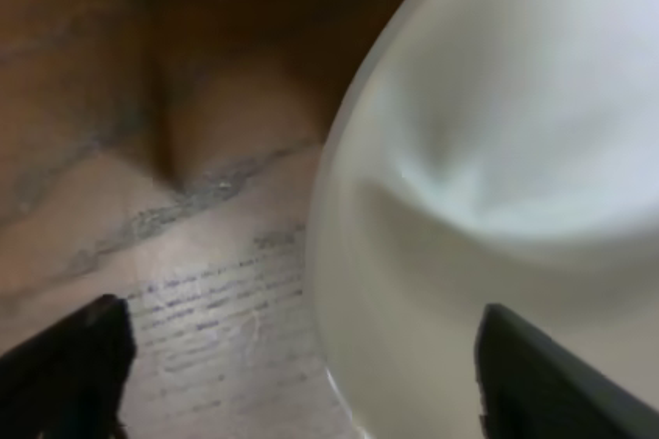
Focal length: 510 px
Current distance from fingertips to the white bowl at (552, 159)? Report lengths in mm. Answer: 70
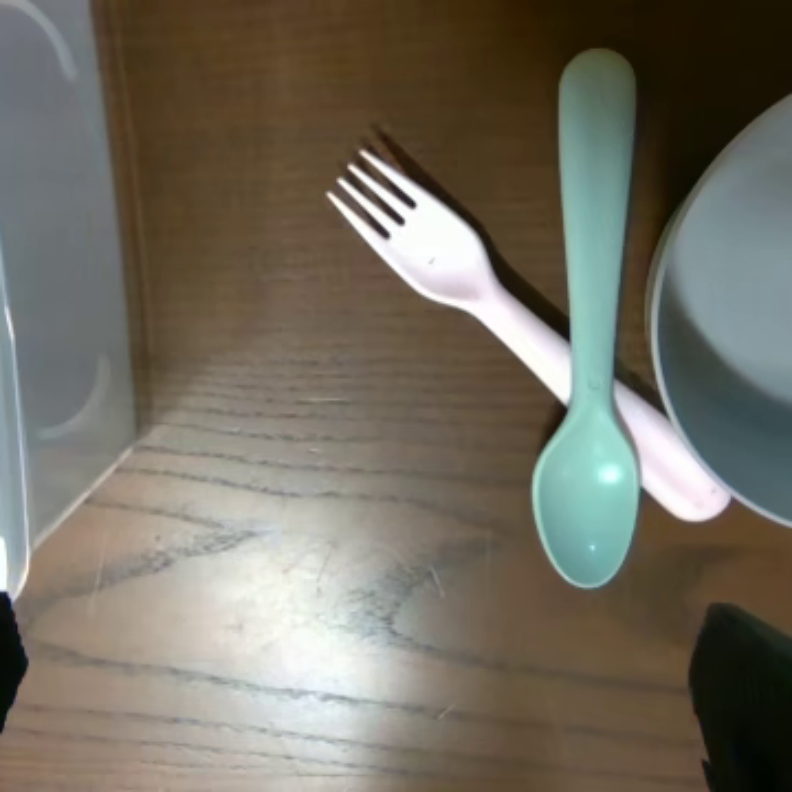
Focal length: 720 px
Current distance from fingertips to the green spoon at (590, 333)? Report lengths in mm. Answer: 157
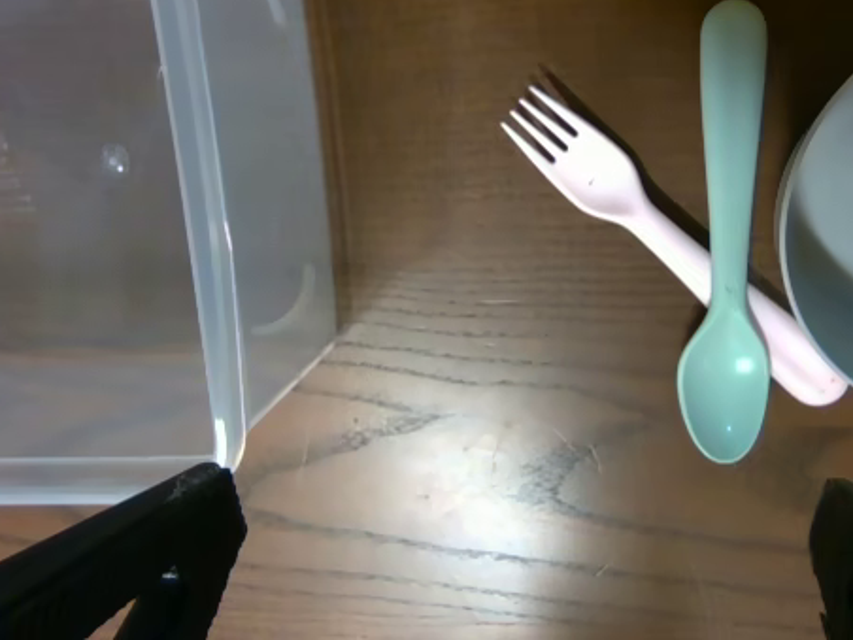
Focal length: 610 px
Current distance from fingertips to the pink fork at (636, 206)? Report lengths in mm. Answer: 151
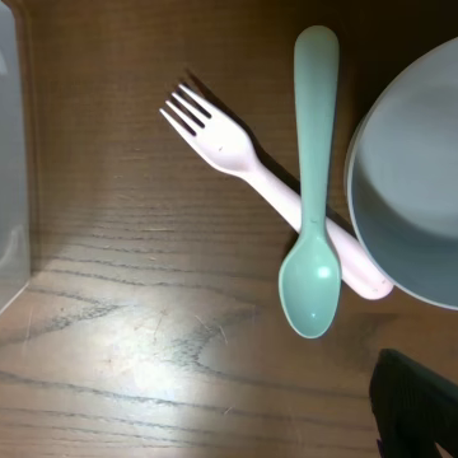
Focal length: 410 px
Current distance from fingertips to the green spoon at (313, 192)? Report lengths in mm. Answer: 157
